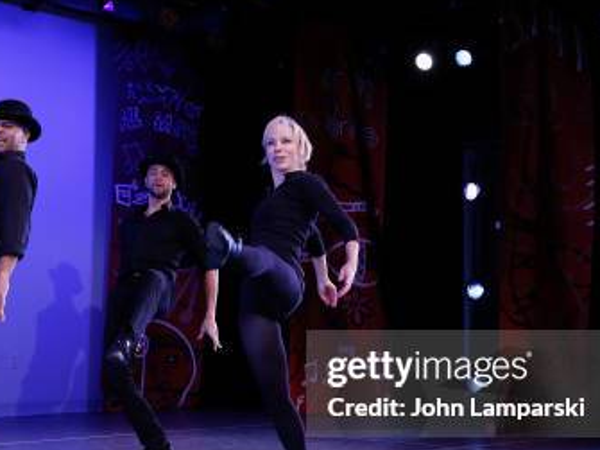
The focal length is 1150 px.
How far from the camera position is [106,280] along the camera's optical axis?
1027cm

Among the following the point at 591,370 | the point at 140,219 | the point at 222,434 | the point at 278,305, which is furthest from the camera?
the point at 591,370

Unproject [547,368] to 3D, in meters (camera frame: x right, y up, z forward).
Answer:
(1.96, -1.14, 9.33)

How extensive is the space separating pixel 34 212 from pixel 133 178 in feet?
3.66

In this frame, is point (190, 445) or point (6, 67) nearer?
point (190, 445)

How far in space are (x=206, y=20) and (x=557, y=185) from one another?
3634mm

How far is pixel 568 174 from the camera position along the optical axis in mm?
9349

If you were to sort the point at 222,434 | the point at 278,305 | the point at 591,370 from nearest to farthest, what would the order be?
the point at 278,305
the point at 222,434
the point at 591,370

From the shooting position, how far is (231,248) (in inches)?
161

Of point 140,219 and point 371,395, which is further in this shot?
point 371,395

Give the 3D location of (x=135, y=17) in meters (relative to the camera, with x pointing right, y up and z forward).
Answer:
(-1.50, 1.89, 10.49)

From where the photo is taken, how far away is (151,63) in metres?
10.6

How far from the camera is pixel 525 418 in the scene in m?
9.10

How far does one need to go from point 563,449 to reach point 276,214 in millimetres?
3519

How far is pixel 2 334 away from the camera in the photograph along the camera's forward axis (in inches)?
369

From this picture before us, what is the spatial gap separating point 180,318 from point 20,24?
2.95 meters

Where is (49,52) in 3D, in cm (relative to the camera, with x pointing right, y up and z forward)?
(-218, 150, 997)

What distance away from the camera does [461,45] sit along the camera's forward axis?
1005 centimetres

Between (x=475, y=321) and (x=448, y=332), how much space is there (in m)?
0.44

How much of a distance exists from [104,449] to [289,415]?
98.9 inches

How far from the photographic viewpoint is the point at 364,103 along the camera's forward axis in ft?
33.9

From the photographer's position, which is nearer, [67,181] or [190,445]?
[190,445]

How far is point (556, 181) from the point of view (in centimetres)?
932
